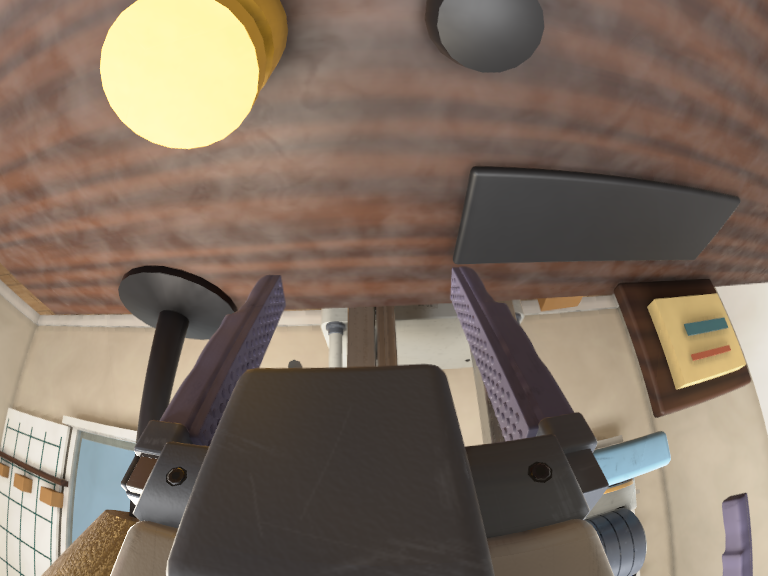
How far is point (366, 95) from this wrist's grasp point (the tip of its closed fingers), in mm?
166

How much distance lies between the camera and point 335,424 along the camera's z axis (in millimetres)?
40

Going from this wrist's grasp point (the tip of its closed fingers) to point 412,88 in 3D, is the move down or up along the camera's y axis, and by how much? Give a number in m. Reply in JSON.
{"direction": "up", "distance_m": 0.152}

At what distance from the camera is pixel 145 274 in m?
0.395

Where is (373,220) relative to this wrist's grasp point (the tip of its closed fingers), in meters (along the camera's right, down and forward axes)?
(-0.003, -0.069, 0.193)

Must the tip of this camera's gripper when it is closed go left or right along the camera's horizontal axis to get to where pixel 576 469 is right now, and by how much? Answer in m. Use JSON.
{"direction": "right", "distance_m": 0.050}

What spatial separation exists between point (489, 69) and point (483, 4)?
4.7 centimetres

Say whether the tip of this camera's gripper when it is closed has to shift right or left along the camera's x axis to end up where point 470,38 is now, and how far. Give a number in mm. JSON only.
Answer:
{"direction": "right", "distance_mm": 61}

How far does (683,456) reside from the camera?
1225 mm

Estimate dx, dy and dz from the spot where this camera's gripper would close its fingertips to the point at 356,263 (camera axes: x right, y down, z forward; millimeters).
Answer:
(-25, -29, 252)

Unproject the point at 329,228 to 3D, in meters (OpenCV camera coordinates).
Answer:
(-0.058, -0.063, 0.368)

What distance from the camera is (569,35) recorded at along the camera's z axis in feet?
0.631

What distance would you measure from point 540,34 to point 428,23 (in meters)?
0.072

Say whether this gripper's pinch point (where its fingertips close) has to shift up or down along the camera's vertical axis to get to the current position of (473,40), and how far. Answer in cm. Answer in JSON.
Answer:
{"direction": "up", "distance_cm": 15.0}

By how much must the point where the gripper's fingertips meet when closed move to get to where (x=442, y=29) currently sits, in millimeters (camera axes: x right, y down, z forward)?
(44, -155, 3)

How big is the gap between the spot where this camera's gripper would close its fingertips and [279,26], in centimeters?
17.4

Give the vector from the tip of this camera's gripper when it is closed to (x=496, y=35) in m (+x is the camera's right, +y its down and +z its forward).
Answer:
(0.077, -0.153, 0.001)

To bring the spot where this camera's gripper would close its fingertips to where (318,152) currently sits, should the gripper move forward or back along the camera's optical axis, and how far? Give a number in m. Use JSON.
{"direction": "forward", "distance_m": 0.119}

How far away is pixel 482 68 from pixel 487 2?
0.047 m

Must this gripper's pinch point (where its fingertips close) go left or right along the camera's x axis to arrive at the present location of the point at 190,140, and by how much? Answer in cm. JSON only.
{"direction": "left", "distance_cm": 10.8}
